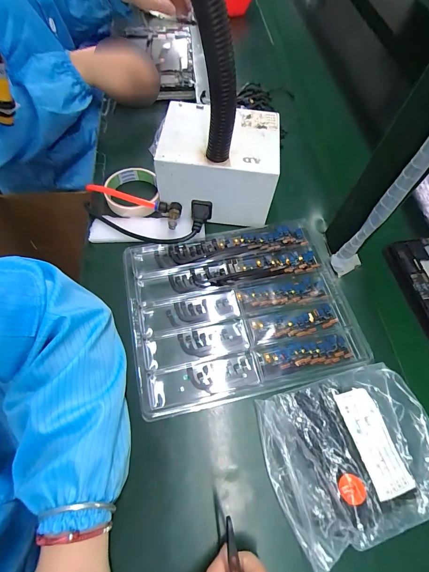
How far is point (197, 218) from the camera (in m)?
0.39
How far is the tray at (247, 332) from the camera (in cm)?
37.8
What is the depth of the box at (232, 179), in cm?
42.1
